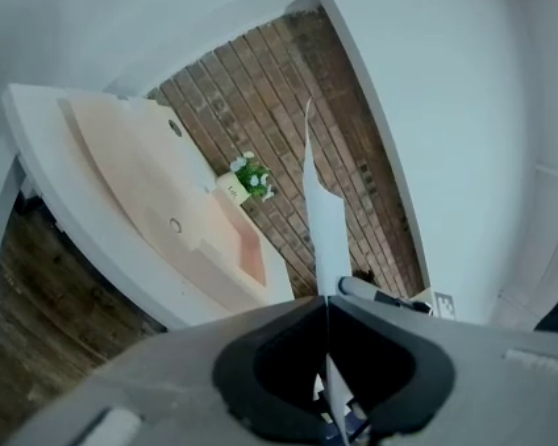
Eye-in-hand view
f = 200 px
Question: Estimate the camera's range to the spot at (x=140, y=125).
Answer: 39.0 cm

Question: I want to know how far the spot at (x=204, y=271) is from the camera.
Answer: 31.5 cm

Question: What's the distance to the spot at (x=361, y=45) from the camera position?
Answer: 46.0 cm

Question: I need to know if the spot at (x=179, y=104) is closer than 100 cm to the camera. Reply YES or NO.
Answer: YES

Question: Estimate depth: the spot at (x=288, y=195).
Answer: 83.7 cm

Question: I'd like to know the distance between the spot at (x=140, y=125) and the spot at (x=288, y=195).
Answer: 58.4 cm

